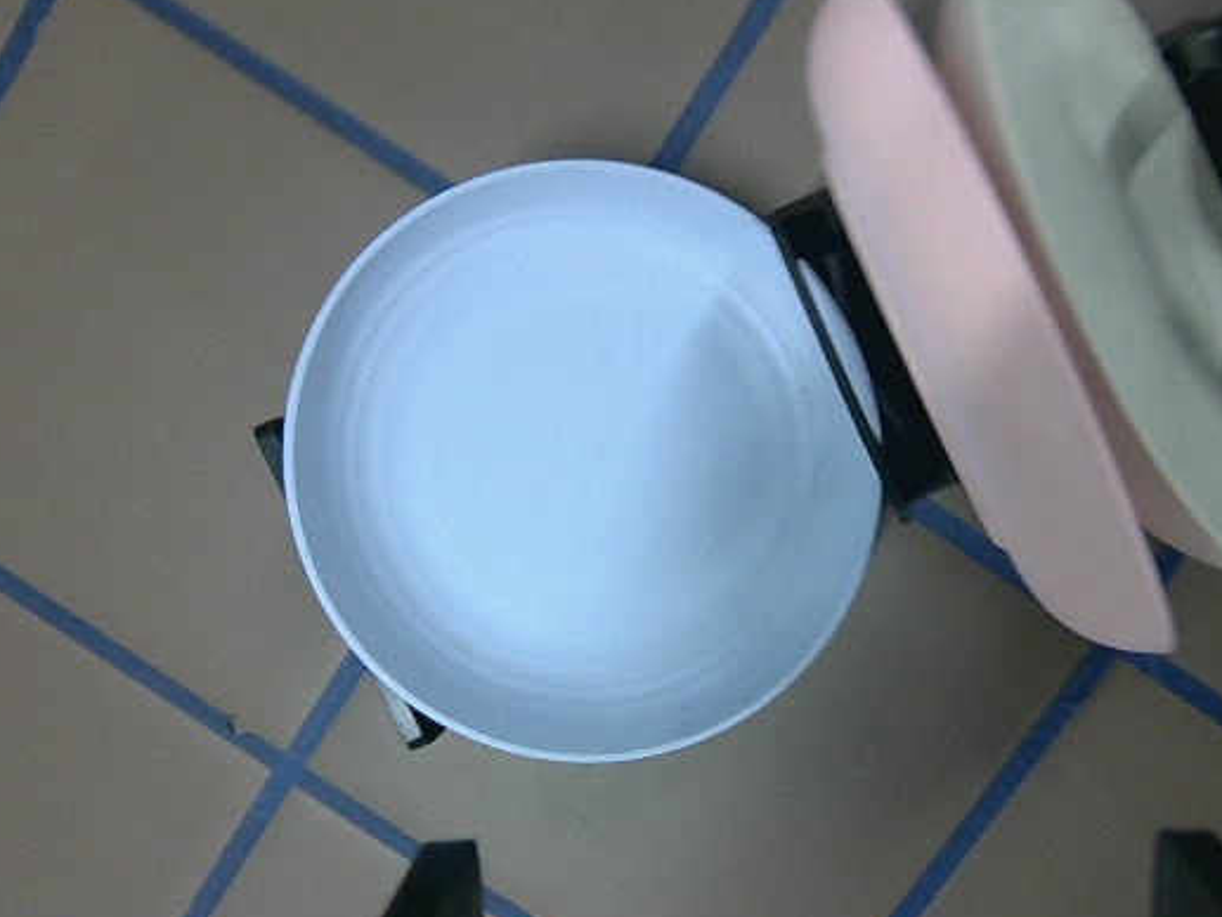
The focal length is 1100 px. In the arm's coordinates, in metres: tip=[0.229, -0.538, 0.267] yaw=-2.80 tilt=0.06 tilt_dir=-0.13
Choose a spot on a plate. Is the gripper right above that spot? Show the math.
Plate: at (585, 490)
Going straight down, the gripper lands at: (800, 566)
Error right in the image ≈ -0.078 m
Error up in the image ≈ 0.029 m
Image right, in the arm's axes = (cos(yaw), sin(yaw)) = (cos(-2.80), sin(-2.80)) = (-0.942, -0.335)
Image up, in the arm's axes = (-sin(yaw), cos(yaw)) = (0.335, -0.942)
Move = error right × image right + error up × image up = -0.078 × (-0.942, -0.335) + 0.029 × (0.335, -0.942) = (0.083, -0.001) m
New position = tip + move = (0.229, -0.538) + (0.083, -0.001) = (0.312, -0.539) m
Length of the move = √(0.083² + (-0.001)²) = 0.083 m
Lined up (within 0.02 m)? 0.083 ≥ 0.02, so no
